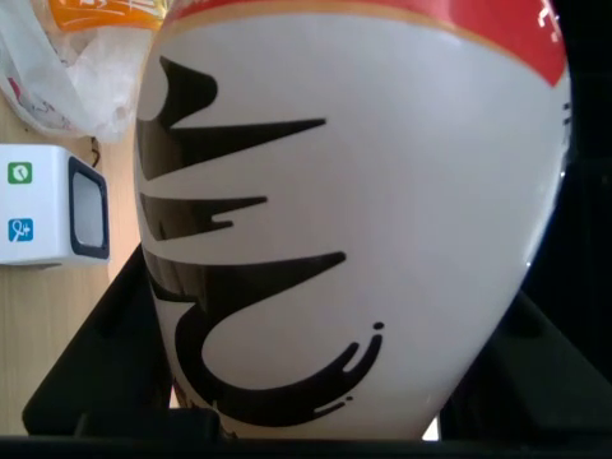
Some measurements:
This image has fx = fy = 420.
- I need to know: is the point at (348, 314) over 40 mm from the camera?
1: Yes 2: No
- 1
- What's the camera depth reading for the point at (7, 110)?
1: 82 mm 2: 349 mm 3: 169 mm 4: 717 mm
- 2
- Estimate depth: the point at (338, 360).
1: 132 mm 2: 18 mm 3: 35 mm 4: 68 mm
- 4
